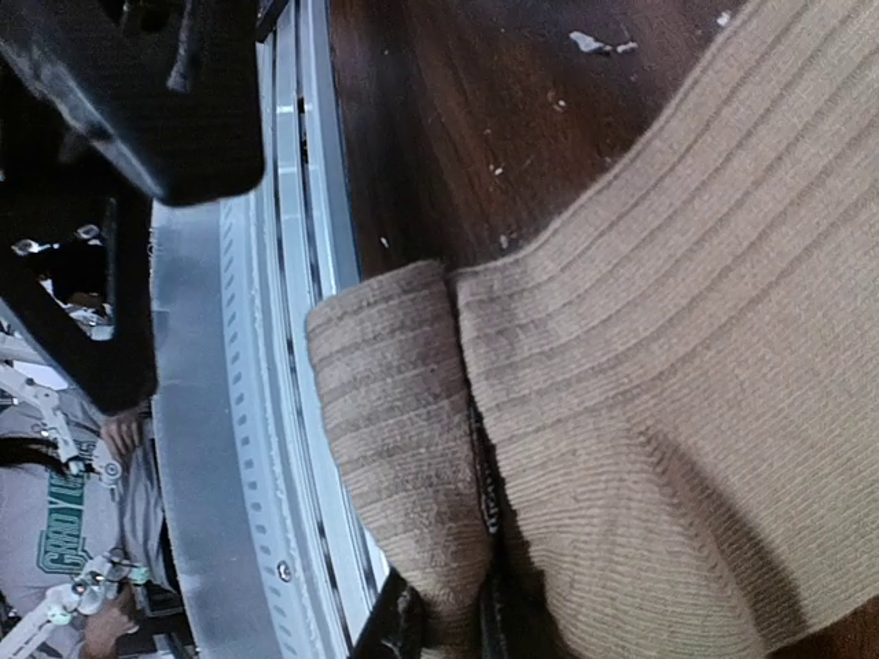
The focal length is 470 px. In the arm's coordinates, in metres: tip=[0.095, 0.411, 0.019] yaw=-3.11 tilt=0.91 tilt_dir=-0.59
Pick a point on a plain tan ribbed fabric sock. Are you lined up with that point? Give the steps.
Plain tan ribbed fabric sock: pixel (673, 353)
Where the gripper would land if lowered straight down: (479, 565)
Error right in the image: about 0.044 m
Error up in the image: about 0.048 m
Image right, in the arm's axes = (cos(yaw), sin(yaw)) = (cos(-3.11), sin(-3.11)) = (-1.000, -0.032)
Image up, in the arm's axes = (-sin(yaw), cos(yaw)) = (0.032, -1.000)
Move = error right * image right + error up * image up = 0.044 * (-1.000, -0.032) + 0.048 * (0.032, -1.000) = (-0.042, -0.049) m
New position = tip + move = (0.095, 0.411) + (-0.042, -0.049) = (0.053, 0.362) m
Distance to move = sqrt((-0.042)^2 + (-0.049)^2) = 0.065 m
Lined up (within 0.02 m)? 0.065 >= 0.02, so no
